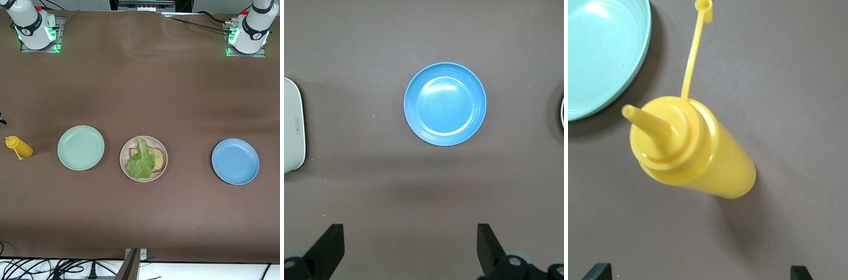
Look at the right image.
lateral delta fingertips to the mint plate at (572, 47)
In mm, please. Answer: left: 169 mm
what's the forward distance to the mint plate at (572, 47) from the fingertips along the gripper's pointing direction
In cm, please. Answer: around 22.2 cm
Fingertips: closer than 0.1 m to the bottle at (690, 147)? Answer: yes
